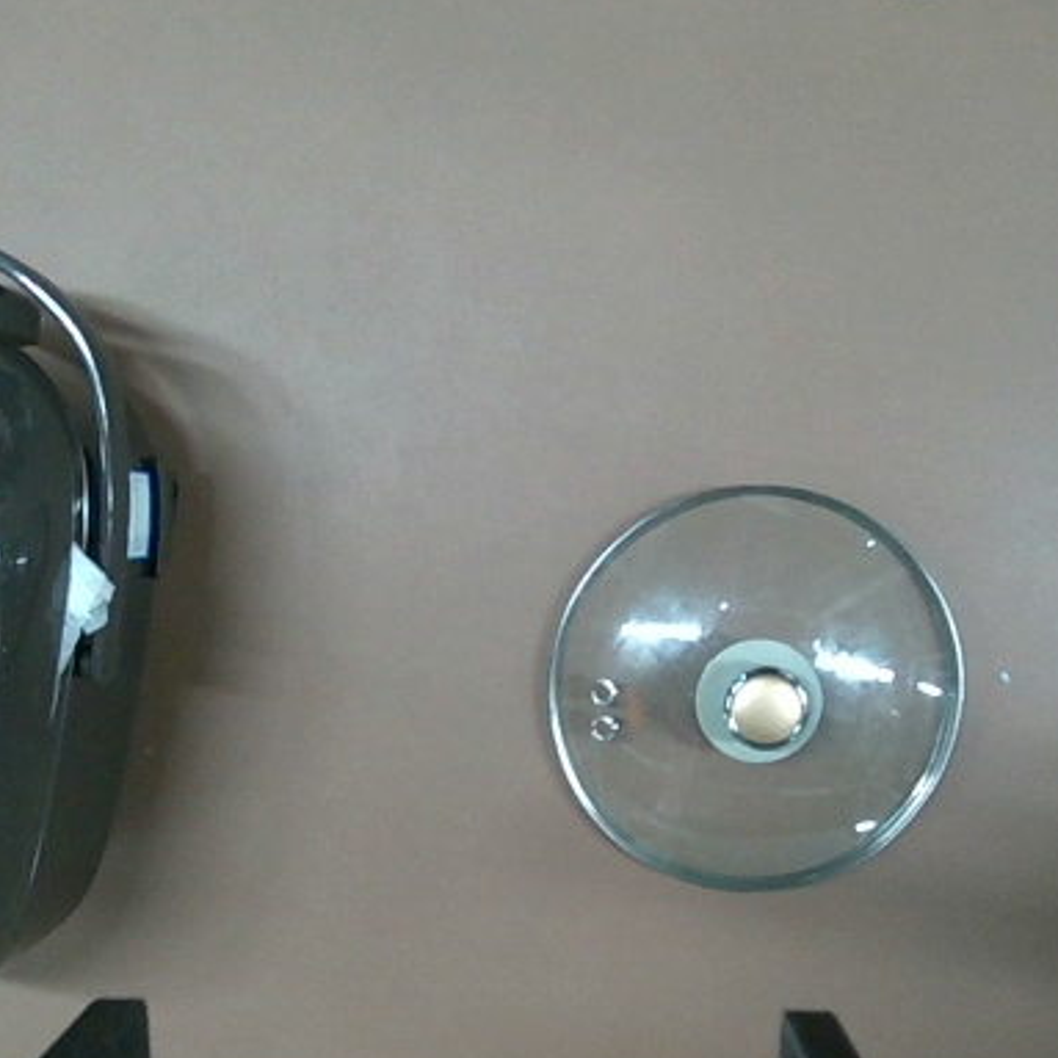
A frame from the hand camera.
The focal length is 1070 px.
How wide does the lid at (x=755, y=667) measure? No need to be exact.
Roughly 10 inches.

Range to the lid at (x=755, y=667)? No need to be exact.
Around 23 inches.

